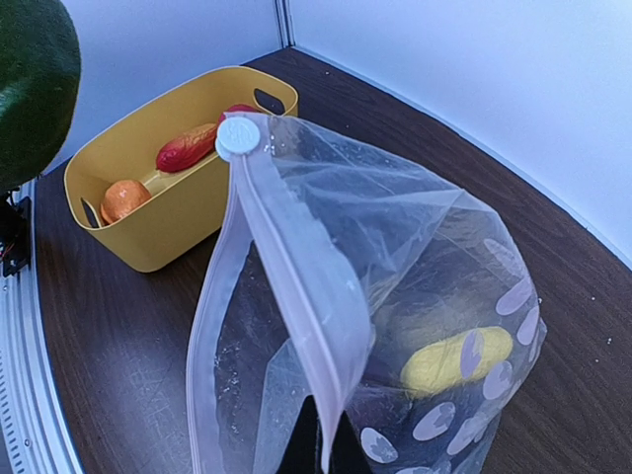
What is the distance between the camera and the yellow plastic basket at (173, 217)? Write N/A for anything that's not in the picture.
34 centimeters
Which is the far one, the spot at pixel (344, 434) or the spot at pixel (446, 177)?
the spot at pixel (446, 177)
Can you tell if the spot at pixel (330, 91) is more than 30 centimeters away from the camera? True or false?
true
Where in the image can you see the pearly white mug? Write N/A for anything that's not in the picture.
N/A
